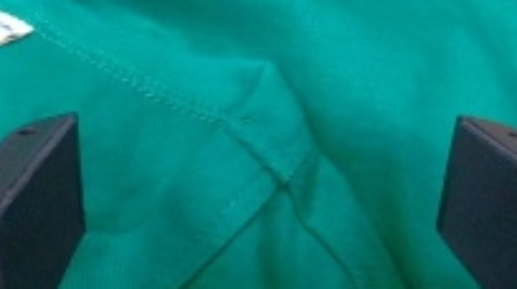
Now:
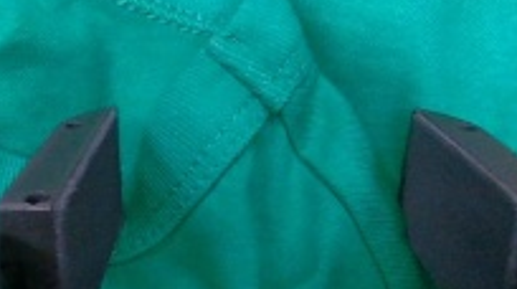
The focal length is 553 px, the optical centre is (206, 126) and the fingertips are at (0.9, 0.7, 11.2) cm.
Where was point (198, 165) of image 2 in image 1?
[214, 226]
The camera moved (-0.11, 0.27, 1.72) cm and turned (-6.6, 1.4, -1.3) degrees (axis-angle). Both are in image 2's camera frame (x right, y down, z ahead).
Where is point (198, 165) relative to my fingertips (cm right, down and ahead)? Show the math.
Match in image 1: (214, 226)
Lens distortion: small
Corrected for the turn = (214, 226) rotated by (6.6, -1.4, 1.3) degrees = (199, 161)
Parallax in y = 161 - 165 = -4 px, too small to triangulate
Estimated depth ≈ 8.7 cm
Right of the camera = (x - centre x) · depth / focal length = (198 - 206) · 8.7 / 553 = -0.1 cm
Down from the camera = (y - centre y) · depth / focal length = (165 - 126) · 8.7 / 553 = 0.6 cm
From the fingertips = (right, down, depth) - fingertips = (-0.1, 0.6, 8.7) - (0.9, 0.7, 11.2) = (-1.0, -0.1, -2.5) cm
Would closing now pinch that exact spot? yes
